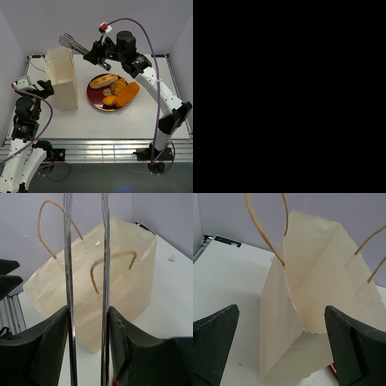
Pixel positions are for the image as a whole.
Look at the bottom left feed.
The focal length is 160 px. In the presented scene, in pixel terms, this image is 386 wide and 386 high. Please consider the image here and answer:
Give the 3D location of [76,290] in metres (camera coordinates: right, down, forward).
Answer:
(-0.055, 0.002, 0.428)

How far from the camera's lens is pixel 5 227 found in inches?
21.62

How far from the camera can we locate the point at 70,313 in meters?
0.14

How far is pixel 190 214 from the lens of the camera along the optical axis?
1.704ft

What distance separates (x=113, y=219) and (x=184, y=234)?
1.210 ft

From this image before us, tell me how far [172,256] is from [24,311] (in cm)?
66.2

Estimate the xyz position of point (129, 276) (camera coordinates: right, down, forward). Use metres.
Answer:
(0.066, -0.026, 0.312)

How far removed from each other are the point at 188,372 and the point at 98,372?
0.52 m

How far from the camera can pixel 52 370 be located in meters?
0.09

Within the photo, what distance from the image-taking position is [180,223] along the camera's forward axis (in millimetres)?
574

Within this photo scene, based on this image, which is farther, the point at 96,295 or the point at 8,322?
the point at 8,322

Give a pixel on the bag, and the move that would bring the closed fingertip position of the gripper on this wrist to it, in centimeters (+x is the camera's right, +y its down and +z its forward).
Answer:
(123, 285), offset (6.2, -2.6, 16.9)

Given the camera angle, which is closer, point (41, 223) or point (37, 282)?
point (37, 282)

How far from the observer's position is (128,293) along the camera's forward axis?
35.8 centimetres

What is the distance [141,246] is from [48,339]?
0.33 m

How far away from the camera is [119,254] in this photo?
42.3 cm

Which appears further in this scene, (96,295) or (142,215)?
(142,215)

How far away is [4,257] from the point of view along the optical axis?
620 millimetres
